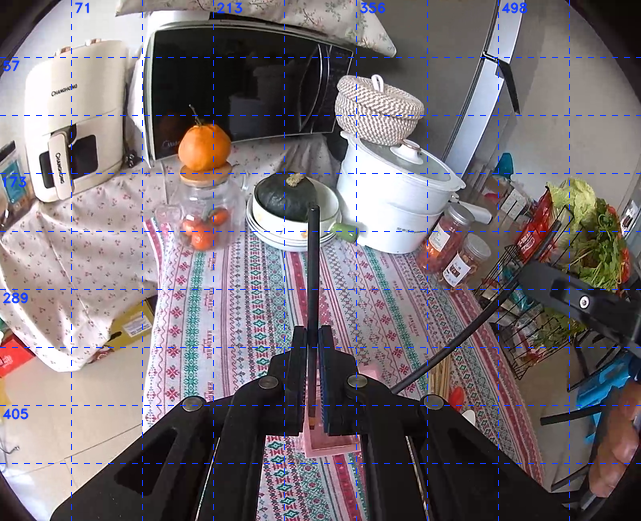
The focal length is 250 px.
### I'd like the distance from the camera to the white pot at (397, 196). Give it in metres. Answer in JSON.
{"answer_m": 0.373}

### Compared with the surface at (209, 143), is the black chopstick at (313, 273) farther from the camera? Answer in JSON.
{"answer": false}

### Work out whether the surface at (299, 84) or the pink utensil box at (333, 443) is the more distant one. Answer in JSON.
{"answer": "surface at (299, 84)"}

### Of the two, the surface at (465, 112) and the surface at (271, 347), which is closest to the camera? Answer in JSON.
{"answer": "surface at (271, 347)"}

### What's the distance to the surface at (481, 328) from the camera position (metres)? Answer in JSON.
{"answer_m": 0.397}

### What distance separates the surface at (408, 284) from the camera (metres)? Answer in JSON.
{"answer_m": 0.436}

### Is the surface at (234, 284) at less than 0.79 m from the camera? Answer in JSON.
{"answer": true}

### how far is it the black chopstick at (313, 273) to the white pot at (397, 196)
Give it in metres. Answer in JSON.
{"answer_m": 0.292}

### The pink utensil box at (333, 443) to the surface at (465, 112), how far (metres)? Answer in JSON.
{"answer_m": 0.720}

